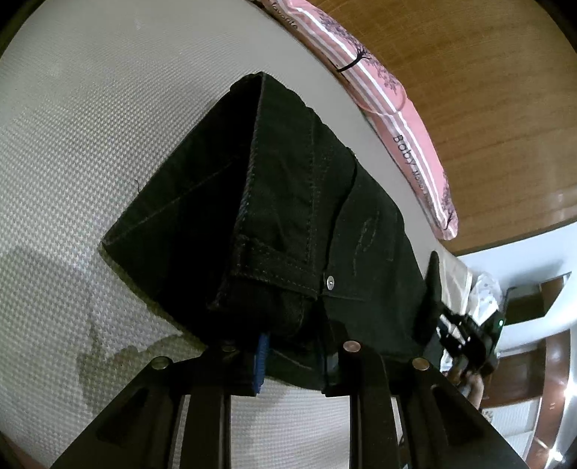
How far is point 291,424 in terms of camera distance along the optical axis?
14.4cm

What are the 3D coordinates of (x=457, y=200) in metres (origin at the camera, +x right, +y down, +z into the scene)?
(0.662, -0.138, 0.718)

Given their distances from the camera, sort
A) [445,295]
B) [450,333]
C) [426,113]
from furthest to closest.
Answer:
[445,295], [426,113], [450,333]

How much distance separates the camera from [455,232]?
0.661 m

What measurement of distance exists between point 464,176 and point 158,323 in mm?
914

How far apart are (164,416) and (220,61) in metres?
0.280

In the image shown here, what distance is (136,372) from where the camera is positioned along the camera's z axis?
9.0cm

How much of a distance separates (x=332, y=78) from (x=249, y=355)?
0.474 metres

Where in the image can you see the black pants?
(288, 228)

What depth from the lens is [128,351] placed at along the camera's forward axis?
91 millimetres

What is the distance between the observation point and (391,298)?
24.3 cm

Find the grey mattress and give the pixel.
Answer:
[83, 139]

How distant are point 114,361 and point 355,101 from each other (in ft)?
1.779

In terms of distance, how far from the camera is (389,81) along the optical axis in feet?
1.239

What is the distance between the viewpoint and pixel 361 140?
1.242ft

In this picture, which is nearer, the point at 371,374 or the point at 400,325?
the point at 371,374

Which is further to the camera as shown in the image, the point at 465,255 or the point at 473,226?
the point at 465,255

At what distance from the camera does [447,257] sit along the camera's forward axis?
906mm

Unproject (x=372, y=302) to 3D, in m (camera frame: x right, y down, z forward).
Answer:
(0.084, 0.067, 0.211)
